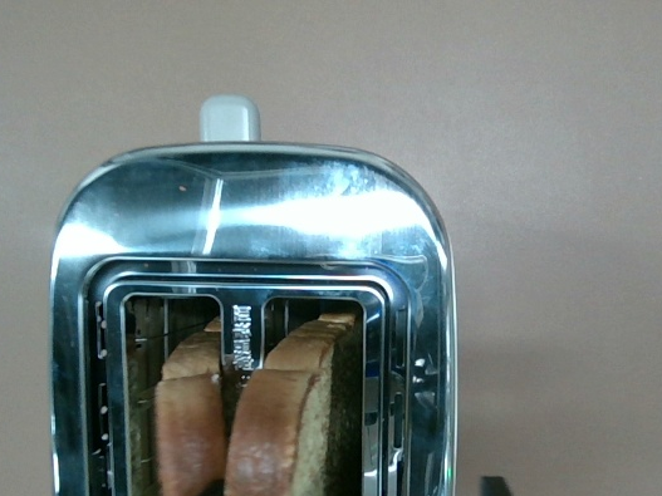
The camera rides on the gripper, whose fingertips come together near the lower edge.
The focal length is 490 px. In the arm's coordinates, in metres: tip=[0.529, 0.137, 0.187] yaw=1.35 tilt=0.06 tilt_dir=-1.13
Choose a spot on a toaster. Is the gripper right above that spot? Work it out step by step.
Toaster: at (263, 237)
Spot straight below the gripper: (362, 469)
Offset right in the picture ≈ -0.032 m
Offset up in the picture ≈ 0.086 m
Picture right, in the arm's axes = (cos(yaw), sin(yaw)) = (cos(1.35), sin(1.35)) = (0.219, 0.976)
Picture up, in the arm's axes = (-sin(yaw), cos(yaw)) = (-0.976, 0.219)
Move = offset right · picture right + offset up · picture up = -0.032 · (0.219, 0.976) + 0.086 · (-0.976, 0.219) = (-0.091, -0.012) m
Target = tip + move = (0.529, 0.137) + (-0.091, -0.012) = (0.438, 0.125) m
Distance to move = √((-0.091)² + (-0.012)²) = 0.092 m
Lined up (within 0.02 m)? 0.092 ≥ 0.02, so no
